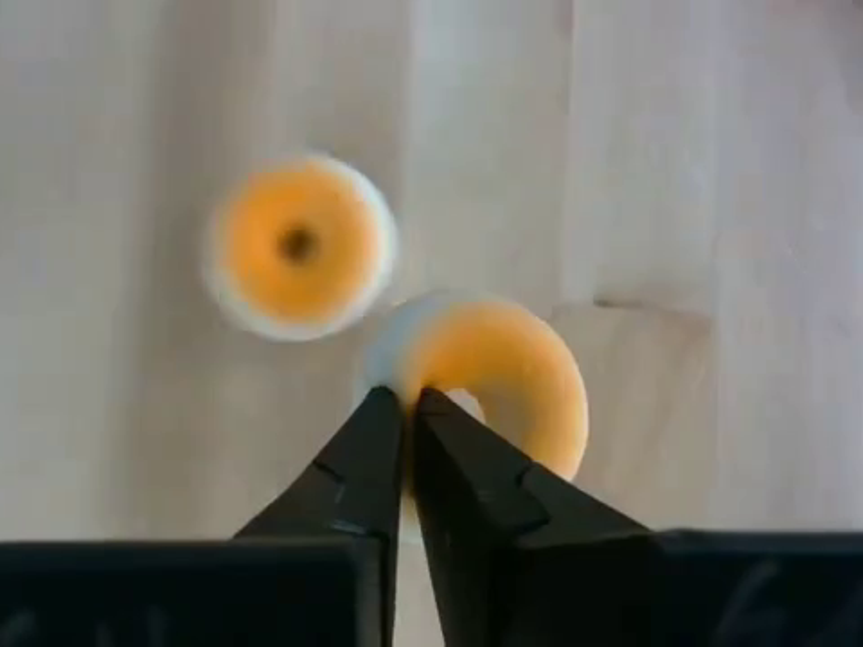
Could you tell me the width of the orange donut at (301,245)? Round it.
2 inches.

